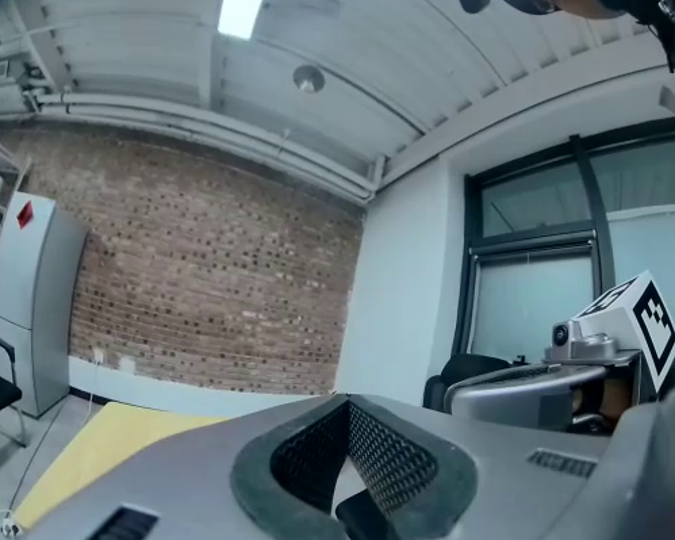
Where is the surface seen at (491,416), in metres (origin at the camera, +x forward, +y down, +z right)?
(0.080, 0.081, 0.088)

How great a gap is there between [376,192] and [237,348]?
2207 mm

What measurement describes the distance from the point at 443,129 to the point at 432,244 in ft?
3.28

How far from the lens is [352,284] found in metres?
2.25

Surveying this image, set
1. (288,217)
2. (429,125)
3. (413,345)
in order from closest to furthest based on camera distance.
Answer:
(413,345) < (429,125) < (288,217)

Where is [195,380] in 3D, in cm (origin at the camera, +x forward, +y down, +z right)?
(143.0, 93.4, -126.1)

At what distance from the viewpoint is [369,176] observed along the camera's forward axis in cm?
211.3

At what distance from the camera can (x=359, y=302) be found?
2056mm

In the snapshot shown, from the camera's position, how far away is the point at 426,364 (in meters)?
1.13

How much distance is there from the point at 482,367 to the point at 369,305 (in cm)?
120.5

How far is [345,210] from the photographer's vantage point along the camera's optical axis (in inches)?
90.80

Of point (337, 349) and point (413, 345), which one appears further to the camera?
point (337, 349)

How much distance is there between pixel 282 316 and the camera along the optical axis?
1.87 m

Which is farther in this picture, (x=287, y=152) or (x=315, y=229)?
(x=315, y=229)

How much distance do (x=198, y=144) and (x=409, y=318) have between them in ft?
8.06

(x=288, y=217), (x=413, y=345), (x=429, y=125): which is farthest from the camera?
(x=288, y=217)

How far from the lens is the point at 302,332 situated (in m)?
1.93

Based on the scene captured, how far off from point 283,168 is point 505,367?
91.02 inches

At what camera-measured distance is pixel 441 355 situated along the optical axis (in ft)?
3.89

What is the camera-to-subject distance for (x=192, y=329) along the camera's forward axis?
1496 mm

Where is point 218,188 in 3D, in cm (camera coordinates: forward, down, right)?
(171.4, -76.7, -109.1)

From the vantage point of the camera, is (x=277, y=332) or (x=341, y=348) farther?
(x=341, y=348)

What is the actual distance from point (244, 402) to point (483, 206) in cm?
281.0
